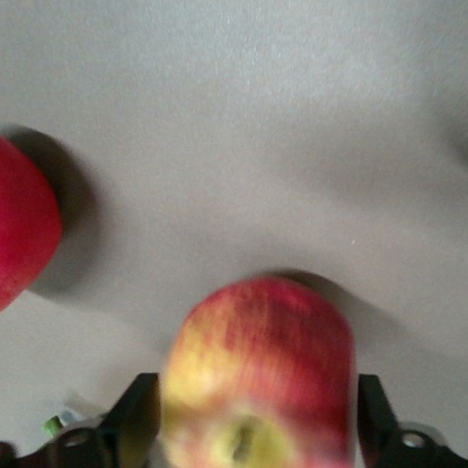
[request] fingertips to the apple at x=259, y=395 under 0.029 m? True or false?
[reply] false
